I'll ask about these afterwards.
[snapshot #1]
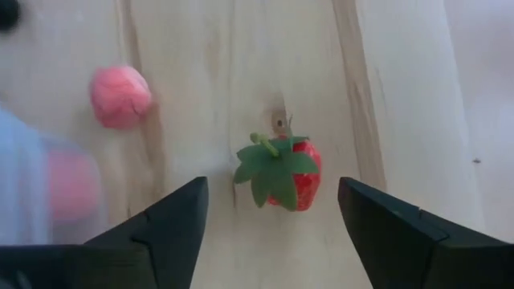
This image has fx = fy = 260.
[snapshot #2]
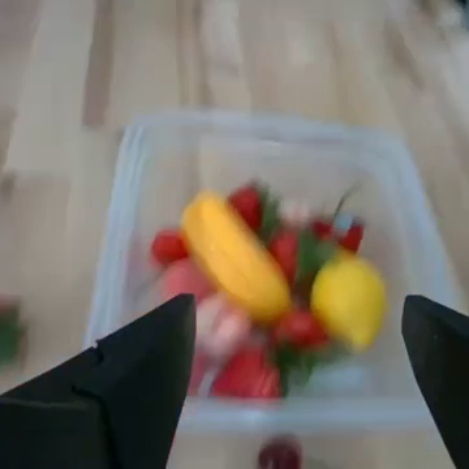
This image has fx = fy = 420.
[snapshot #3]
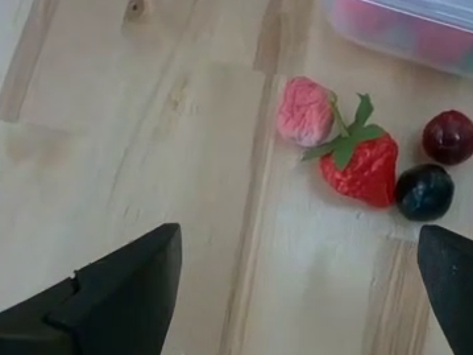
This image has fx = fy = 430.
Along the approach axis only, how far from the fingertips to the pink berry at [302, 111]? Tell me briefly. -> 7.7 cm from the fingertips.
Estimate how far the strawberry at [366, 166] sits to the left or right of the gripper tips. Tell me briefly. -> About 2.9 cm right.
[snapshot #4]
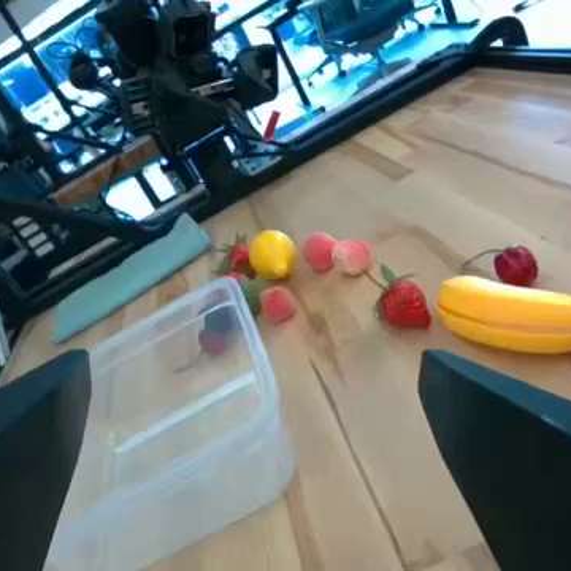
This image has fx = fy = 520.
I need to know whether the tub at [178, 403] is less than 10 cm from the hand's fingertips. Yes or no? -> no
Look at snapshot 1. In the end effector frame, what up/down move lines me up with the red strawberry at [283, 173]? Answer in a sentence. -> Shift 1.0 cm up to line up.
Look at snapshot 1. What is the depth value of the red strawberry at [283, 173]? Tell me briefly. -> Close to 9.9 cm.
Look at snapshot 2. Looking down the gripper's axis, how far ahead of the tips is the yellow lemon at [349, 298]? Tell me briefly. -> Estimated 11.1 cm.
